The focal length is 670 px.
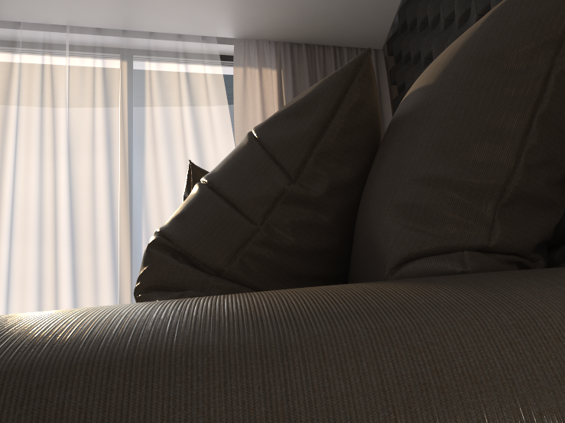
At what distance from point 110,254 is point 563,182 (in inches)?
124

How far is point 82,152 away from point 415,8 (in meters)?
1.94

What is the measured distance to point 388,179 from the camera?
0.94 m

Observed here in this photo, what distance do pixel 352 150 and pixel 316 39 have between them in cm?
324

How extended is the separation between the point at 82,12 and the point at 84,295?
152 cm

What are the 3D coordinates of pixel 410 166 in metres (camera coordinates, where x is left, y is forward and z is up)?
(-0.18, 0.92, 0.06)

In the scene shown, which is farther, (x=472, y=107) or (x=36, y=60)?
(x=36, y=60)

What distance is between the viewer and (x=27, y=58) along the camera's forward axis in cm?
387

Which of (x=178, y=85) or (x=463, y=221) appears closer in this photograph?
(x=463, y=221)

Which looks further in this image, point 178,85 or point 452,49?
point 178,85

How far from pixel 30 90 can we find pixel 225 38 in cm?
113

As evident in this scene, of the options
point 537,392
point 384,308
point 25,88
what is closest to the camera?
point 537,392

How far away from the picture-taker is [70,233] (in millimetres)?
3759

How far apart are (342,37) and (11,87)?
1879 mm

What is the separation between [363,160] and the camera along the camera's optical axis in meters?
1.09

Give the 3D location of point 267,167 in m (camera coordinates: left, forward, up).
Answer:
(0.02, 1.09, 0.07)

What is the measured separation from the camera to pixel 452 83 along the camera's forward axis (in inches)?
36.8

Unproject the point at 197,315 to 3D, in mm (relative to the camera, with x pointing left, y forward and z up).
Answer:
(62, 521, -77)

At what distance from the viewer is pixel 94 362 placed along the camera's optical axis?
44 cm

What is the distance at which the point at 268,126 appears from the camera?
114cm

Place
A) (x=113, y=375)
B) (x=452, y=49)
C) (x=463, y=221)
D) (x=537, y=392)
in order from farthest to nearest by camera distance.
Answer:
(x=452, y=49) → (x=463, y=221) → (x=113, y=375) → (x=537, y=392)

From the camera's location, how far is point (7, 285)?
364 cm

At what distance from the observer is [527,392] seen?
0.41 metres
